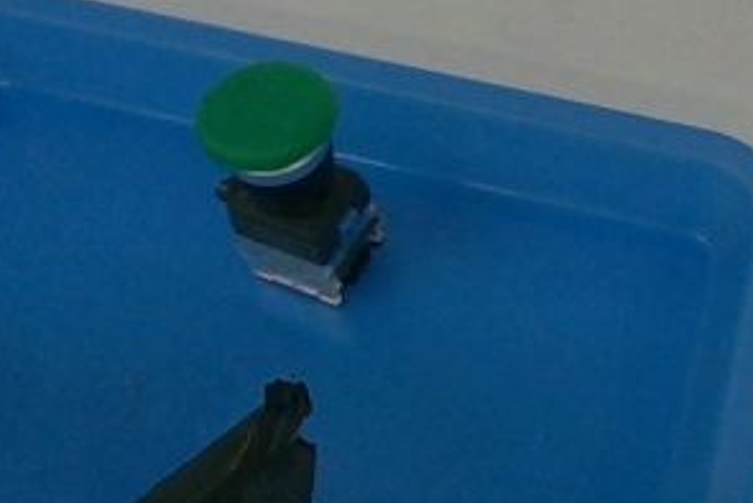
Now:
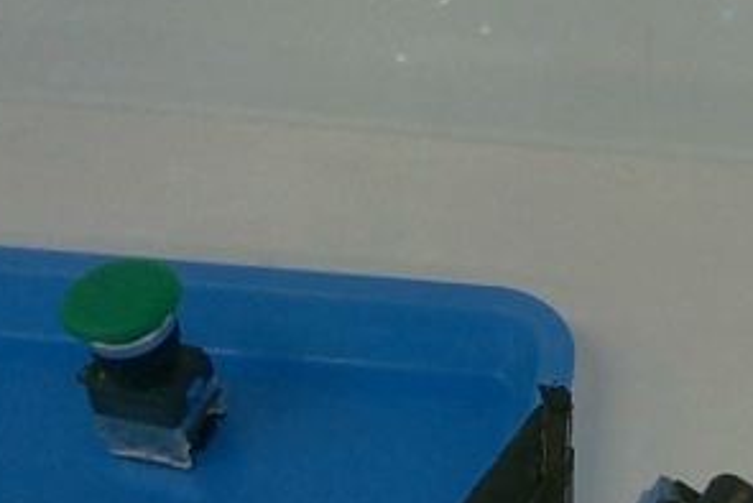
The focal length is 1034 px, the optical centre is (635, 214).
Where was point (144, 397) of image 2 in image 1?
[290, 227]
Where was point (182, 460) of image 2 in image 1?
[331, 296]
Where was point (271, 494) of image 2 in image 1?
[429, 350]
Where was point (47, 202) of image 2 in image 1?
out of view
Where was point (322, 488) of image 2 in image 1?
[487, 352]
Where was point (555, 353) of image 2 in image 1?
out of view
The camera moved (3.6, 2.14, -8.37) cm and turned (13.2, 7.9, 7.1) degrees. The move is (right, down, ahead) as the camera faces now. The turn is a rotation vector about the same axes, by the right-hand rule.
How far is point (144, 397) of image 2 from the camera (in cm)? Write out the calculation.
Same point in image 1: (290, 227)
Lens distortion: small
With the camera's turn undone = (290, 227) rotated by (-13.2, -7.9, -7.1) degrees = (127, 535)
Parallax in y = 535 - 397 = 138 px
Pixels from centre = 535 - 214 = 321 px
Depth = (focal length · move down - pixels from centre · move ahead) / parallax = (1034 · 2.14 - 321 · (-8.37)) / 138 = (2212.76 - (-2686.77)) / 138 = 4899.53 / 138 = 35.5 cm
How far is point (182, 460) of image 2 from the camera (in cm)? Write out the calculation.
Same point in image 1: (331, 296)
Lens distortion: small
With the camera's turn undone = (331, 296) rotated by (-13.2, -7.9, -7.1) degrees = (177, 607)
Parallax in y = 607 - 460 = 147 px
Pixels from centre = 607 - 214 = 393 px
Depth = (focal length · move down - pixels from centre · move ahead) / parallax = (1034 · 2.14 - 393 · (-8.37)) / 147 = (2212.76 - (-3289.41)) / 147 = 5502.17 / 147 = 37.4 cm
